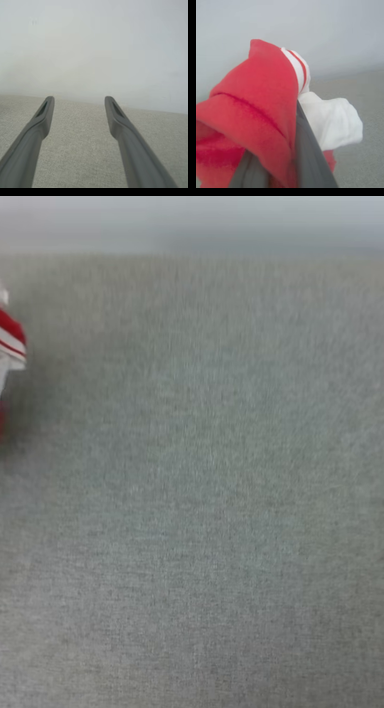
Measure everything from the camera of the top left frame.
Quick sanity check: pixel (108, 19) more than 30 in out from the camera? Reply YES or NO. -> NO
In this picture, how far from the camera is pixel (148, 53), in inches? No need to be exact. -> Depth: 19 in.
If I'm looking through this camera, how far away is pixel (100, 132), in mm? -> It's roughly 278 mm from the lens.
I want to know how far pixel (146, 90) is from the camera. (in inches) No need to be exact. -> Looks like 21 in.
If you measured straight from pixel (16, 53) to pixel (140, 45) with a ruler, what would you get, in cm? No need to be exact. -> It's about 52 cm.
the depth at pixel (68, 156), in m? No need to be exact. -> The camera is 0.22 m from pixel (68, 156).
